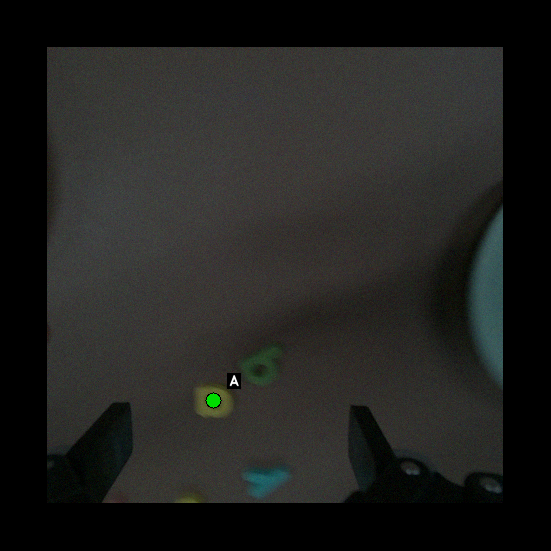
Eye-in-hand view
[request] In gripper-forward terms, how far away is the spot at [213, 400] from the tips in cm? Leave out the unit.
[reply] 12.0
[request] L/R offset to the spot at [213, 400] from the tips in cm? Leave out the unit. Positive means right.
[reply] -3.1
